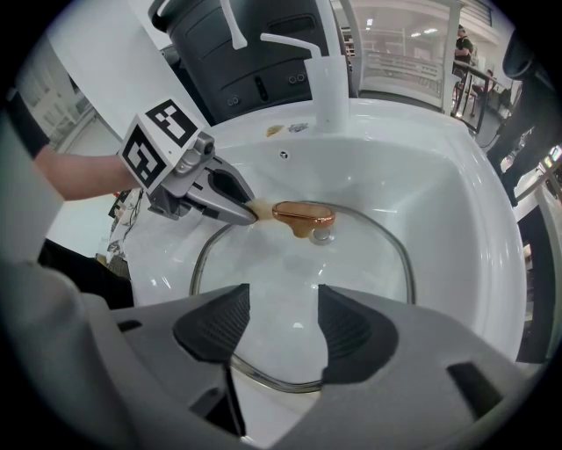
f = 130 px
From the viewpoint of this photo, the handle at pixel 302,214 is 14.4 centimetres away.
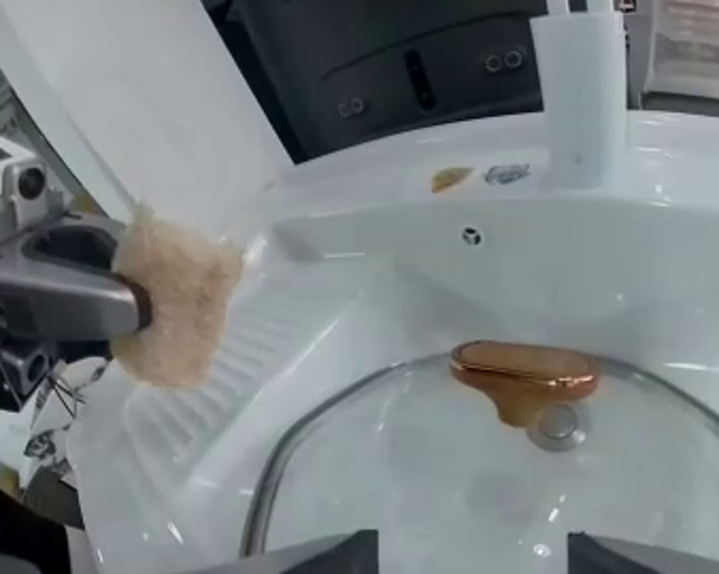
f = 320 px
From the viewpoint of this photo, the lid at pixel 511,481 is 20.9 centimetres away.
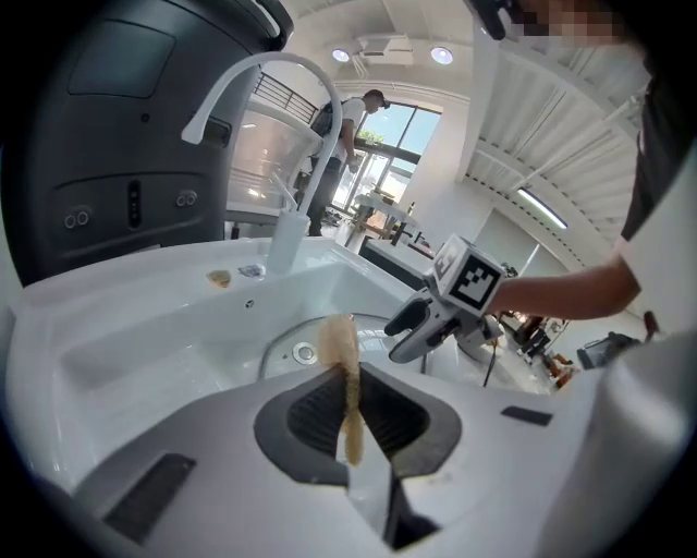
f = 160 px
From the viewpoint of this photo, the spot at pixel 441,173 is 341.7 centimetres away.
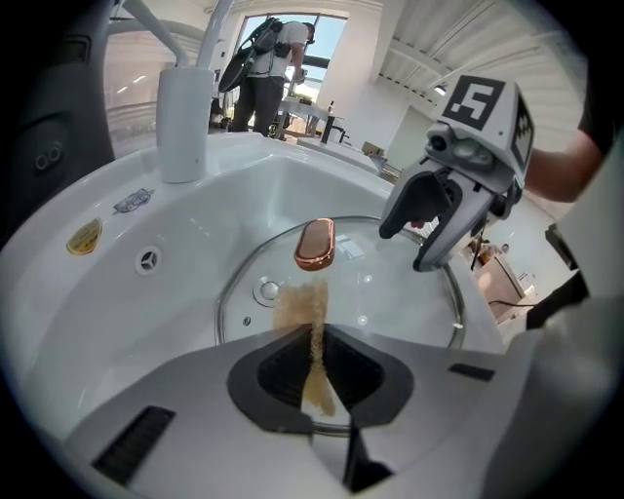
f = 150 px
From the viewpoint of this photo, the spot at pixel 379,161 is 321.6 centimetres away.
